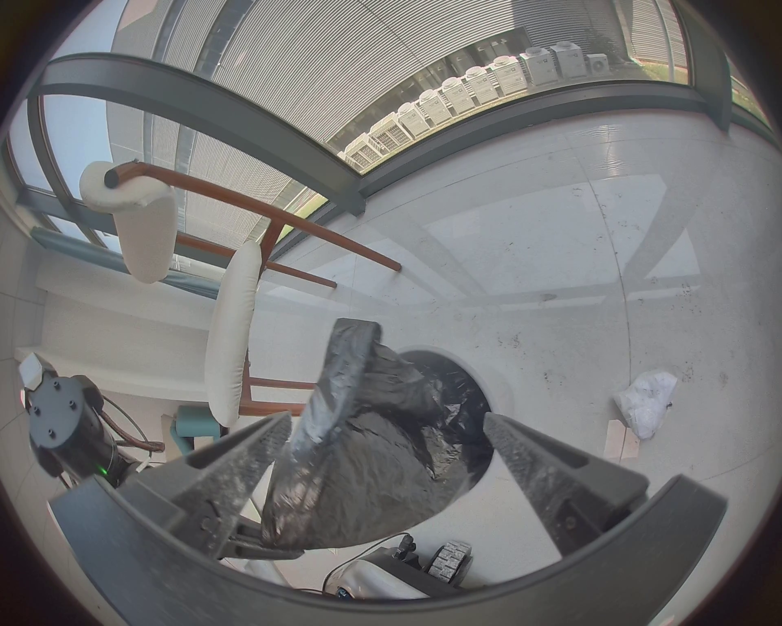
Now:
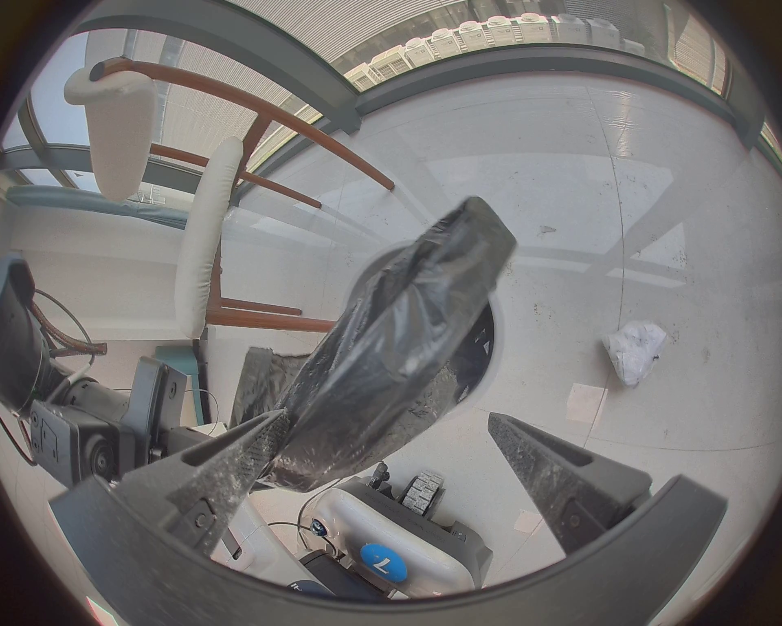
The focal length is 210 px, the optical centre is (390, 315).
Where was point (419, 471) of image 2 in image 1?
[445, 541]
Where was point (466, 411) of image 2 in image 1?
[488, 483]
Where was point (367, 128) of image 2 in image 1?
[373, 209]
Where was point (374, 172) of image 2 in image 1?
[381, 258]
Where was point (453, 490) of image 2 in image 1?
[480, 557]
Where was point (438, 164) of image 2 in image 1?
[439, 244]
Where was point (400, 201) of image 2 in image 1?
[410, 280]
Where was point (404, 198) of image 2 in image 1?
[413, 276]
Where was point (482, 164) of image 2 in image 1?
[478, 240]
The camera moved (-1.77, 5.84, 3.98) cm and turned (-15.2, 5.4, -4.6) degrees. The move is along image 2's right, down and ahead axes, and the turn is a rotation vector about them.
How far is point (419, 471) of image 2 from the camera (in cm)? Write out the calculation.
Match in image 1: (445, 541)
Lens distortion: too large to triangulate
Depth by eye ≈ 48.2 cm
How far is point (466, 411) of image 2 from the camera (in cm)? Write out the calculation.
Match in image 1: (488, 483)
Lens distortion: too large to triangulate
Depth by eye ≈ 43.2 cm
